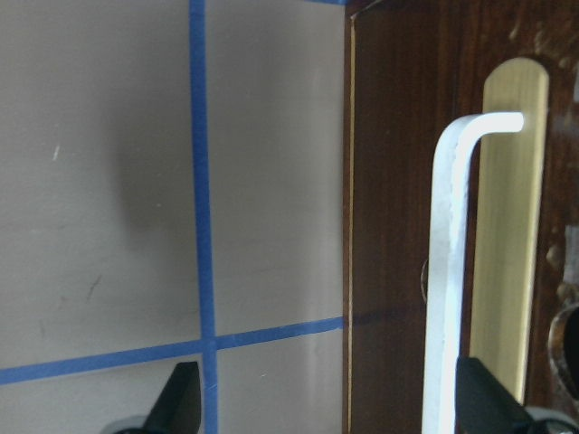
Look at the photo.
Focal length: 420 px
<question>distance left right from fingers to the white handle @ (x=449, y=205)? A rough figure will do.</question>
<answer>Roughly 0.05 m to the right for the white handle @ (x=449, y=205).</answer>
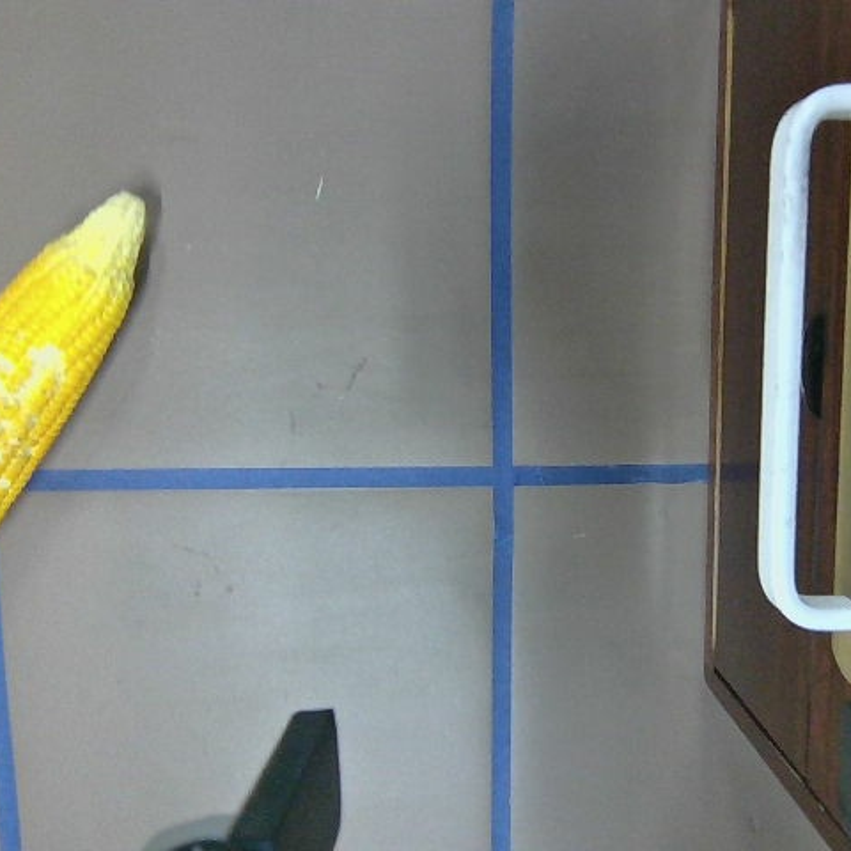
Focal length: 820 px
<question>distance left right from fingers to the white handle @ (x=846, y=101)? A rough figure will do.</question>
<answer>Roughly 0.08 m to the right for the white handle @ (x=846, y=101).</answer>
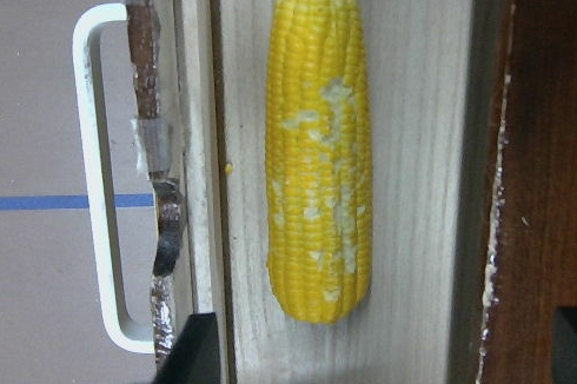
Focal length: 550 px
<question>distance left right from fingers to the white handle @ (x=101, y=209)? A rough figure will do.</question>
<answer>Roughly 0.12 m to the left for the white handle @ (x=101, y=209).</answer>
